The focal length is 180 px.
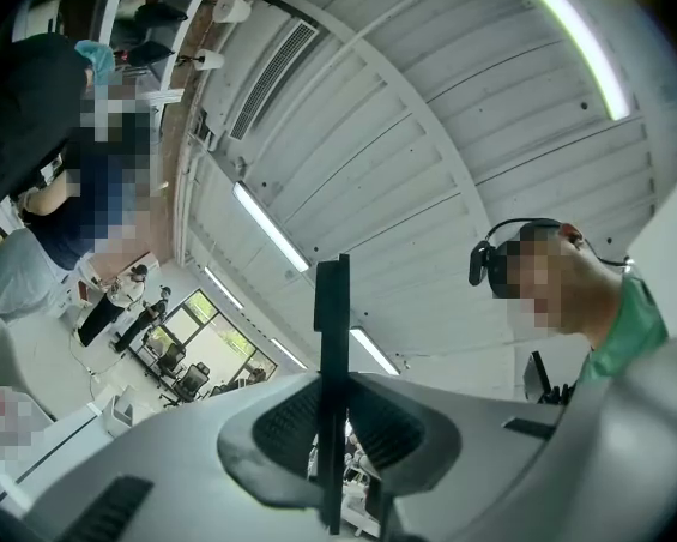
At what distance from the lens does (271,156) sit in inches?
74.41

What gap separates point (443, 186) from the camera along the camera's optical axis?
139.8 centimetres

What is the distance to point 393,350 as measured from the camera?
3.000 metres

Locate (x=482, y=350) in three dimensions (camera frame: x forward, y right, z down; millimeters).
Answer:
(2136, 2149, 1153)

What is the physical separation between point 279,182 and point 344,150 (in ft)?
3.021

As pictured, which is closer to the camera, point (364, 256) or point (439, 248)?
point (439, 248)

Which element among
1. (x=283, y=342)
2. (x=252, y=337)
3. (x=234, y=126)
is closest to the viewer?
(x=234, y=126)

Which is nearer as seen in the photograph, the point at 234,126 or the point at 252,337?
the point at 234,126

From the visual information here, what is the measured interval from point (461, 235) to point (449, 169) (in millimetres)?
638

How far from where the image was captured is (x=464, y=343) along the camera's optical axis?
7.300 feet

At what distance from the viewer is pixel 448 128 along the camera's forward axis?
44.28 inches

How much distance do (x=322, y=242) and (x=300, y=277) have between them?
0.885m

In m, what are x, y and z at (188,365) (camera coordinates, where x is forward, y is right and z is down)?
(3.966, -4.422, 2.733)

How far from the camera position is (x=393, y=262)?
6.717ft

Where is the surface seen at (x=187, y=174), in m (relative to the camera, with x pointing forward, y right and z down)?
(2.056, -2.238, -1.487)

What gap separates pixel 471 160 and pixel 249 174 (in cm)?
237.9

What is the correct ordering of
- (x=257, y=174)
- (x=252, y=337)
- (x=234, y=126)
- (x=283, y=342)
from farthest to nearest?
(x=252, y=337)
(x=283, y=342)
(x=257, y=174)
(x=234, y=126)

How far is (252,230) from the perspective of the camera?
278.2cm

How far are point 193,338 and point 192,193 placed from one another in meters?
4.219

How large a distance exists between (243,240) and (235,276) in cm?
118.3

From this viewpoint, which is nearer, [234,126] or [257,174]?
[234,126]

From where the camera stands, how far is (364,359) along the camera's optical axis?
11.725 ft

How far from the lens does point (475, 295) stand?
180.0 centimetres
